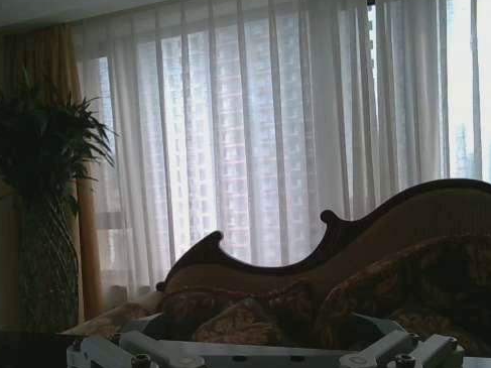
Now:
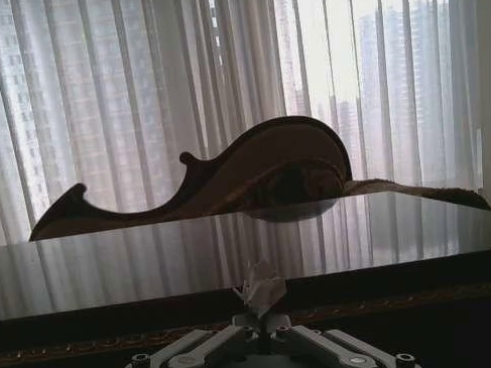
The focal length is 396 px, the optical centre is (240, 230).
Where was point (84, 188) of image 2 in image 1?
[220, 235]
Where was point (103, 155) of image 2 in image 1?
[244, 201]
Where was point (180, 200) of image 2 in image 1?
[315, 261]
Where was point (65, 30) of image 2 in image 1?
[224, 82]
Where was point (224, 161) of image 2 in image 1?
[369, 225]
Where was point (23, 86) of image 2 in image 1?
[181, 132]
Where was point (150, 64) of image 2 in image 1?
[301, 113]
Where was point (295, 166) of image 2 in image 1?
[459, 244]
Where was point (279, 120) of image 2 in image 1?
[442, 183]
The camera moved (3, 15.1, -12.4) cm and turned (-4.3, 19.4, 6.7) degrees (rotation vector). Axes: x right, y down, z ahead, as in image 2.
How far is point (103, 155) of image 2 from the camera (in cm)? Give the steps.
In image 1: (244, 201)
Lens distortion: small
Without the rotation = (244, 201) rotated by (4.3, -19.4, -6.7) degrees = (99, 176)
Parallax in y = 176 - 155 = 21 px
Pixels from centre = 176 - 230 = -54 px
Depth = (focal length * move down - pixels from centre * move ahead) / parallax = (396 * 15.1 - (-54) * (-12.4)) / 21 = (5979.6 - 669.6) / 21 = 5310 / 21 = 252.9 cm
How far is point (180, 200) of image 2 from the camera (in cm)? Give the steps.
In image 1: (315, 261)
Lens distortion: small
Without the rotation = (315, 261) rotated by (4.3, -19.4, -6.7) degrees = (181, 230)
Parallax in y = 230 - 200 = 30 px
Pixels from centre = 230 - 230 = 0 px
Depth = (focal length * move down - pixels from centre * move ahead) / parallax = (396 * 15.1 - 0 * (-12.4)) / 30 = (5979.6 - 0) / 30 = 5979.6 / 30 = 199.3 cm
